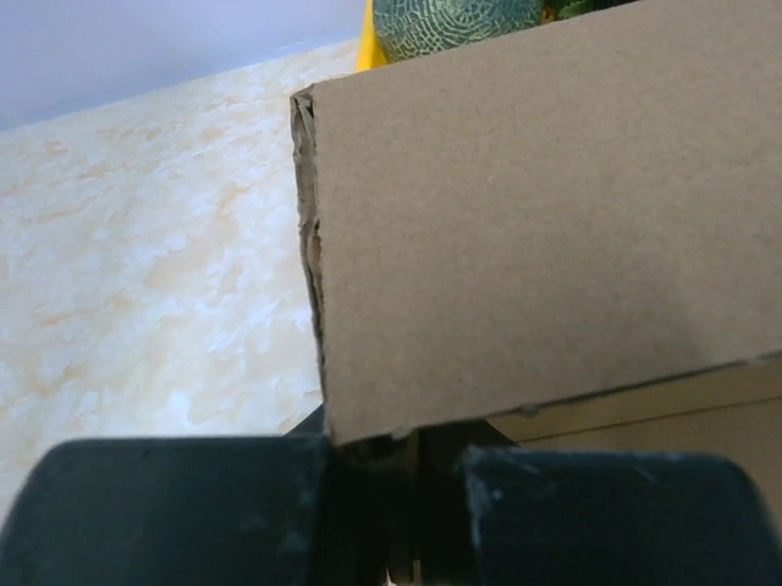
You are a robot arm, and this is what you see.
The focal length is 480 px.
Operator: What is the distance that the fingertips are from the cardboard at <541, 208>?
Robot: 3.1 inches.
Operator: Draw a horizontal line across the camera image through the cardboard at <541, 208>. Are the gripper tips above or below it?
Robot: Below.
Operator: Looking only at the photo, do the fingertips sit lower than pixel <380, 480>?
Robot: No.
